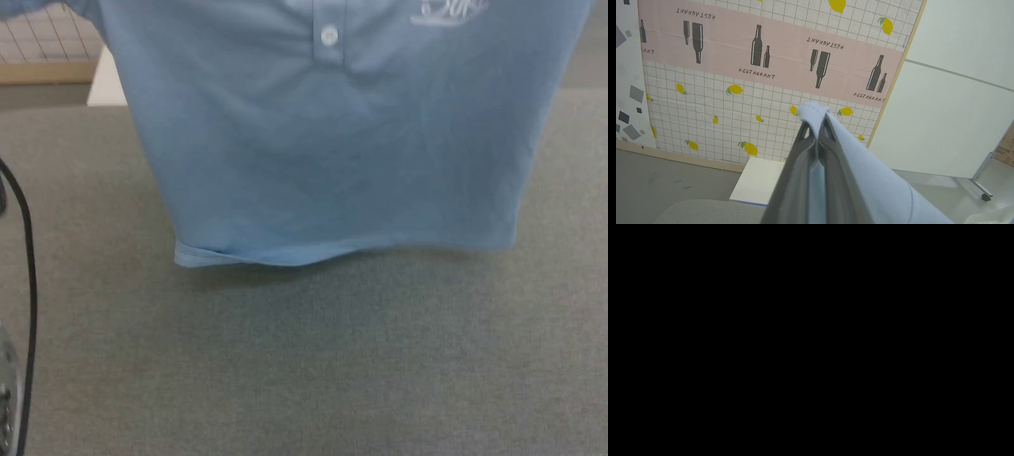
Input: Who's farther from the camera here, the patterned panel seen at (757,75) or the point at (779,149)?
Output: When the patterned panel seen at (757,75) and the point at (779,149) are compared by camera distance, the farther is the point at (779,149).
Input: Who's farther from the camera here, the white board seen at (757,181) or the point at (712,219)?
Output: When the white board seen at (757,181) and the point at (712,219) are compared by camera distance, the farther is the white board seen at (757,181).
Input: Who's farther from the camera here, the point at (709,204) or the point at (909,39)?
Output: When the point at (709,204) and the point at (909,39) are compared by camera distance, the farther is the point at (909,39).
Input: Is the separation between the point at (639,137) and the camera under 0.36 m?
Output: no
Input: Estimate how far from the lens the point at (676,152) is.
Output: From where the picture was taken, the point at (676,152) is about 0.926 m away.
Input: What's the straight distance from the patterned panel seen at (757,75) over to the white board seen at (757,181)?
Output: From the patterned panel seen at (757,75) to the white board seen at (757,181) it is 0.544 m.
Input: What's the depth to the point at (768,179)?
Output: In this image, the depth of the point at (768,179) is roughly 0.858 m.
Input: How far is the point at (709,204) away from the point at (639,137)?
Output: The estimated distance from the point at (639,137) to the point at (709,204) is 0.825 m.
